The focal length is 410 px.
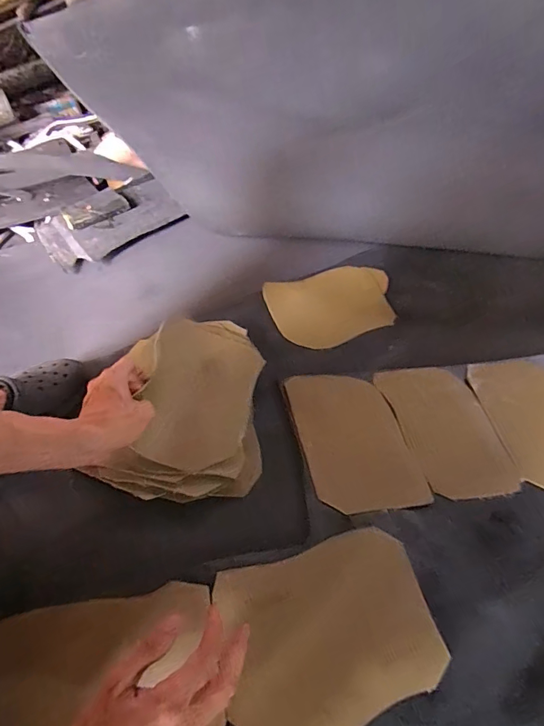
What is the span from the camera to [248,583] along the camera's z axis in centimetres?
46.6

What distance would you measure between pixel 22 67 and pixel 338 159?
49.03 inches

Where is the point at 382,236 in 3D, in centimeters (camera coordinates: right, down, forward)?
(24.1, -27.6, 90.1)

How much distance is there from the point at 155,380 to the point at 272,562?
300mm

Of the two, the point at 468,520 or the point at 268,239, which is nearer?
the point at 468,520

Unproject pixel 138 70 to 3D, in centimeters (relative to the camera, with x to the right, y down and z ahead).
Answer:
(-28.6, -62.8, 88.7)

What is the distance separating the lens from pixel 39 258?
0.82 metres

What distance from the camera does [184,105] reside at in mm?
851

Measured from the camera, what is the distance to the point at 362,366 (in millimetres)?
748

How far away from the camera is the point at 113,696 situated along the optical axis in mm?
327

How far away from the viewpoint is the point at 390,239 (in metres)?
0.90

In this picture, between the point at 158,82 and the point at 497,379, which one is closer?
the point at 497,379

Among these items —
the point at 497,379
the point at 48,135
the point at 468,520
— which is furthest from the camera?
the point at 48,135

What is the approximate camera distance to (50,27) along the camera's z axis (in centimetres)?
91.5

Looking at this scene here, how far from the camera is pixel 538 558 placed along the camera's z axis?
56.4 centimetres

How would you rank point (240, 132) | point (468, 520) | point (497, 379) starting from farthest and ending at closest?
point (240, 132), point (497, 379), point (468, 520)

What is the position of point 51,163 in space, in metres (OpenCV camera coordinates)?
(-0.500, -0.453, 0.939)

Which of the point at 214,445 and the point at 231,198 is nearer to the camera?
the point at 214,445

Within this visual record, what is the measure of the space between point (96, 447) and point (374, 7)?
1.23 m

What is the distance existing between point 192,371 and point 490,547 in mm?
487

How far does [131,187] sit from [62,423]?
694 millimetres

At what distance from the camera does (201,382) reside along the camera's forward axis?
0.62 meters

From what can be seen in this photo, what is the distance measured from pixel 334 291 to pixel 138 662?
66.6 centimetres
